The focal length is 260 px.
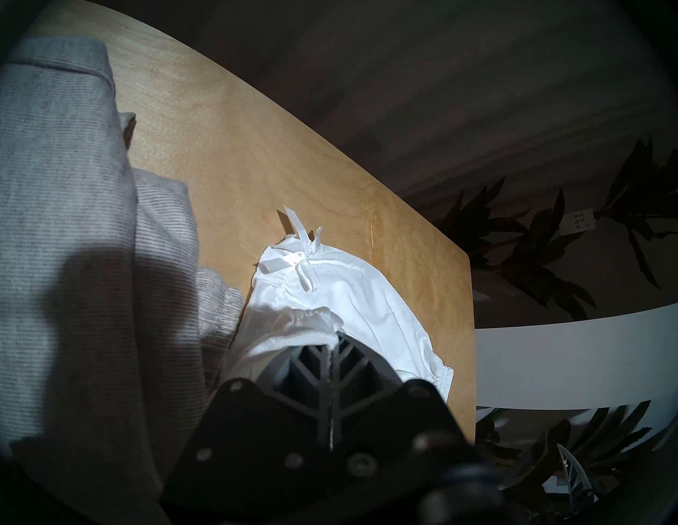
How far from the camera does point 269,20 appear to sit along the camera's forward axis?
1.803 feet

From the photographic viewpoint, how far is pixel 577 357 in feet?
1.68

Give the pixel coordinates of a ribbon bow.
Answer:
[302,259]

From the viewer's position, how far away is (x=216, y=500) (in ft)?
0.14

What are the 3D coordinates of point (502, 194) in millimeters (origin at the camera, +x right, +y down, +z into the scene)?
(729, -301, 1104)

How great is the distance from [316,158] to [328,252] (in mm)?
102

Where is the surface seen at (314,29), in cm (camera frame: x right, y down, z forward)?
(-6.0, -58.5, 57.2)

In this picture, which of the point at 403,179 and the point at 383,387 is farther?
the point at 403,179

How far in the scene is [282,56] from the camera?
651mm

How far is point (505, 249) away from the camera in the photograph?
1.00 metres

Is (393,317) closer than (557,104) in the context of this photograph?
Yes

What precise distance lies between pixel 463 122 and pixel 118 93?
3.041 feet

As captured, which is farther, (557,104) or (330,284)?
(557,104)

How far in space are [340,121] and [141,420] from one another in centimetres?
95.1

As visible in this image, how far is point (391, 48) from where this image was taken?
0.60 m

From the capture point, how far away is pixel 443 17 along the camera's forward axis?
50.5 centimetres

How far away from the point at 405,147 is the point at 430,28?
0.42 meters

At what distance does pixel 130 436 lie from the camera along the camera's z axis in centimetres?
6.4
